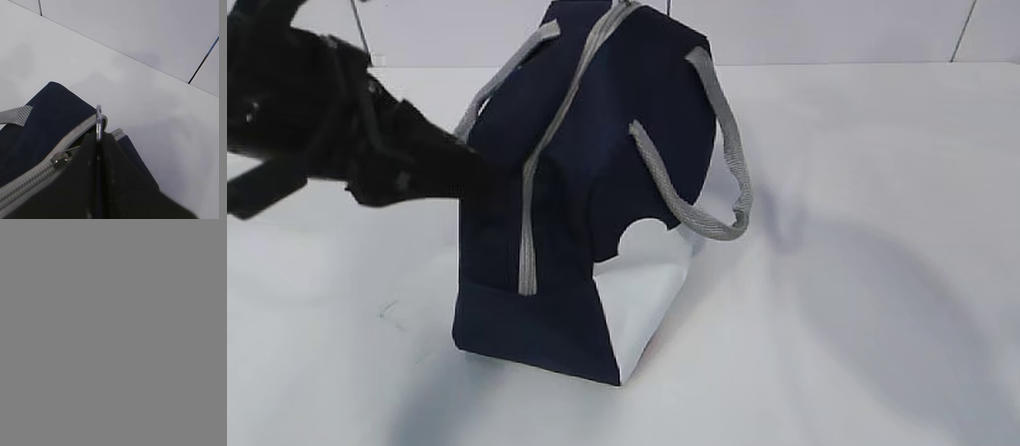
Query: Could you tell me how far apart the spot at (90,145) and the spot at (16,10) really are? In millimeters, please.
Result: Close to 581 mm.
Query: Please verify whether the lens is less than 200 mm from the spot at (98,103).
Result: no
Query: Need depth of the spot at (67,11) from the camera. In millimeters, please.
Result: Somewhere near 504 mm.
Query: Range to the spot at (2,13)? In millimeters, please.
Result: Its depth is about 549 mm.
Query: How far is the tiled wall at pixel (144,32) from me, looking through this camera? In millimeters, please.
Result: 437 mm from the camera.
Query: Find the distance between the spot at (136,61) and the camera. In millimeters, please.
Result: The depth is 505 mm.
